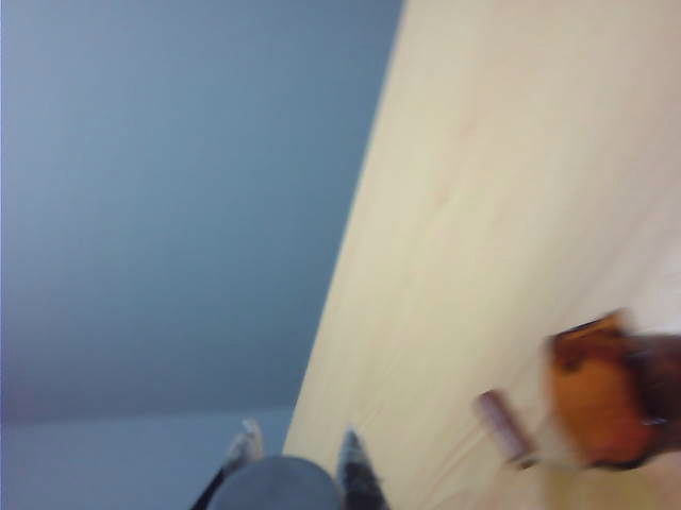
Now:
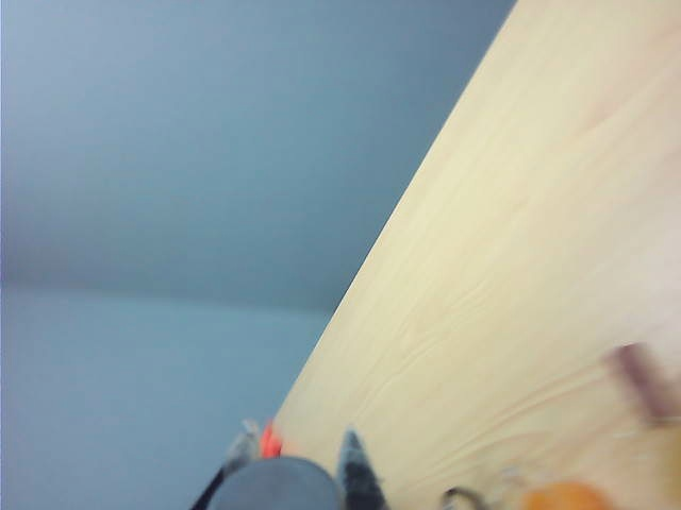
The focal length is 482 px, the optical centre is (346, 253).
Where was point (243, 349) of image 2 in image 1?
hidden
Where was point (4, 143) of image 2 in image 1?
out of view
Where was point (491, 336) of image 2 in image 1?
[408, 405]
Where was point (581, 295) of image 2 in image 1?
[461, 353]
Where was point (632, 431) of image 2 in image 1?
[514, 478]
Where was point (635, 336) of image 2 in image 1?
[501, 384]
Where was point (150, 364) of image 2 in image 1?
[138, 494]
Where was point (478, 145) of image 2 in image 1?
[375, 228]
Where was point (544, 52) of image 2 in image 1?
[405, 145]
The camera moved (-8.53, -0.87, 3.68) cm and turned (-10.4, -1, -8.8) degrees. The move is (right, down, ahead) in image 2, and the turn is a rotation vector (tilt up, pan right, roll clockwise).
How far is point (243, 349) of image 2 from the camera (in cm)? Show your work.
In image 1: hidden, so can't triangulate
Depth by eye ≈ 247.3 cm
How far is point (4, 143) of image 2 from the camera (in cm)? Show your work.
In image 1: out of view, so can't triangulate
Depth by eye ≈ 157.7 cm
